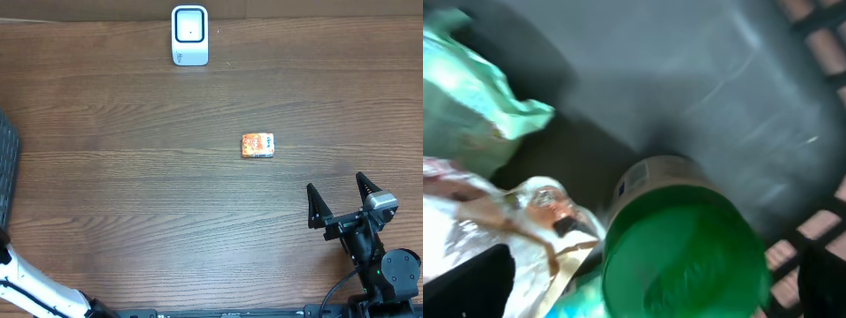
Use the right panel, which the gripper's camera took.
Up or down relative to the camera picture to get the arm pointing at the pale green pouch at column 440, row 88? Up
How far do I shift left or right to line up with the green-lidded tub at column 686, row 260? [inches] Right 0.7 inches
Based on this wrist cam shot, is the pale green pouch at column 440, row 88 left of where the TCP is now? Yes
